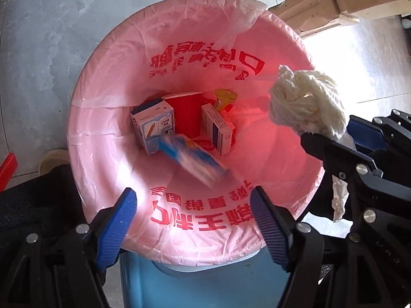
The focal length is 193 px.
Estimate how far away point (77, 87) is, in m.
0.118
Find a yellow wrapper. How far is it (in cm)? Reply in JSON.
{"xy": [224, 96], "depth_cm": 33.2}
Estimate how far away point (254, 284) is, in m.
0.228
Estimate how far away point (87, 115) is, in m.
0.133
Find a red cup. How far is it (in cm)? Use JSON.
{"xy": [187, 115], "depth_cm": 35.4}
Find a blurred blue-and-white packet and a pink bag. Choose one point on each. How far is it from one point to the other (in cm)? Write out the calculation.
Blurred blue-and-white packet: pixel (195, 162), depth ≈ 32.8 cm
Pink bag: pixel (94, 115), depth ≈ 14.8 cm
Gap across the image ≈ 10.3 cm
Depth gap = 32.8 − 14.8 = 18.0 cm
Total distance = √(gap across the image² + depth gap²) = √(10.3² + 18.0²) = 20.7 cm
